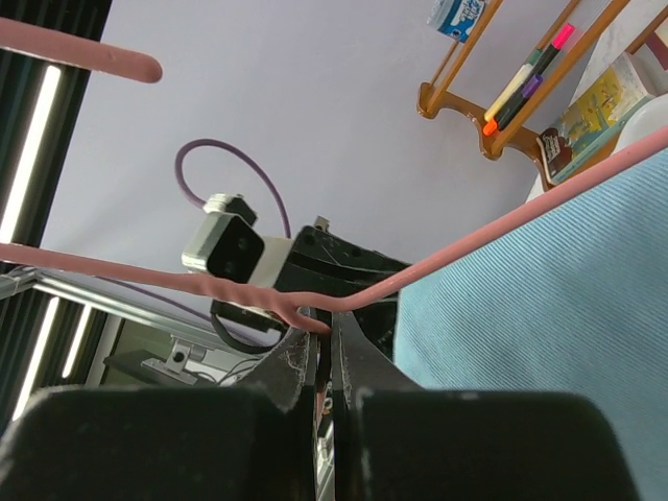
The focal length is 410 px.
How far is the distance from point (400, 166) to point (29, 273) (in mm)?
797

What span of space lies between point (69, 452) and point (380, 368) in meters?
0.062

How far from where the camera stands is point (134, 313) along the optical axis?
86.2cm

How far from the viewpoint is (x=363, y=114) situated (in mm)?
857

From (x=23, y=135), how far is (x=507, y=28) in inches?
97.98

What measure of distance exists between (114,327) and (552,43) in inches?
156.34

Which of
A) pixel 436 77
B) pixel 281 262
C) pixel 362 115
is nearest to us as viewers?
pixel 281 262

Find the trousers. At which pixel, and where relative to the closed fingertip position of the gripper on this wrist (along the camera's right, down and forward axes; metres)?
(553, 334), offset (0.082, 0.009, -0.003)

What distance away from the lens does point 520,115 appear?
2.236 ft

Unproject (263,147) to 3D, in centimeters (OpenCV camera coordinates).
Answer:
(-14.3, -21.7, 85.3)

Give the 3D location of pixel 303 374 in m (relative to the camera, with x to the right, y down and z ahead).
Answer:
(-0.006, 0.025, 0.082)

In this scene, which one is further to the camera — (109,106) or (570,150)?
(109,106)

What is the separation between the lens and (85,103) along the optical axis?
81.0 centimetres

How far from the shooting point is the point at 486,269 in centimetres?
15.6

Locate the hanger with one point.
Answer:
[501,224]

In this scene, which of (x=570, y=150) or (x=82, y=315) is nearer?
(x=570, y=150)

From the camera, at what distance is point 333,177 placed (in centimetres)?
87.6

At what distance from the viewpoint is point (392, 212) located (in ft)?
2.952

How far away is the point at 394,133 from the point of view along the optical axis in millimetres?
869
